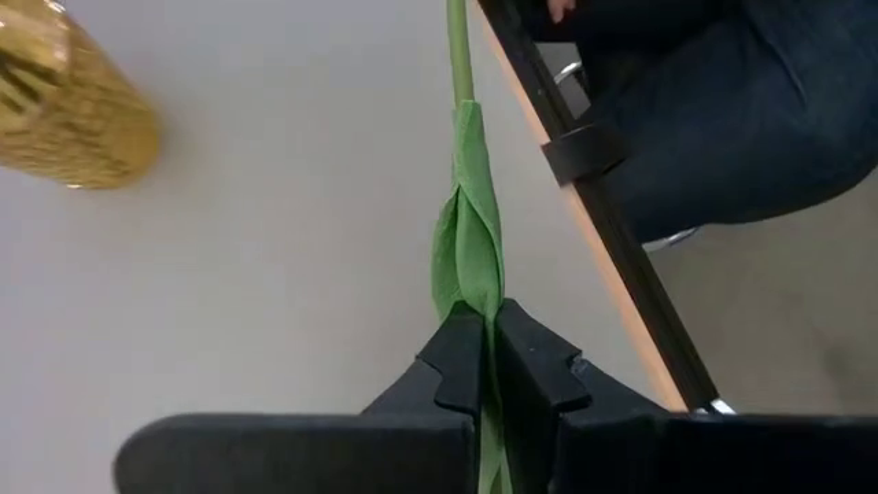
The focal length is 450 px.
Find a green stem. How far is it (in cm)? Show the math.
Position in the image: (467, 247)
Endpoints: (432, 249), (501, 245)
Span in pixels = sqrt((501 - 432)^2 + (249 - 245)^2) = 69 px
Real span ≈ 1.7 cm
Distance = focal length * real span / span in pixels = 450 * 1.7 / 69 = 11.1 cm
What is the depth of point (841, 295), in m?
1.010
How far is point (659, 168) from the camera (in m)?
0.466
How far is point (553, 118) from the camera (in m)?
0.268
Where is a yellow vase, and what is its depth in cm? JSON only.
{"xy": [69, 102], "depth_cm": 16.8}
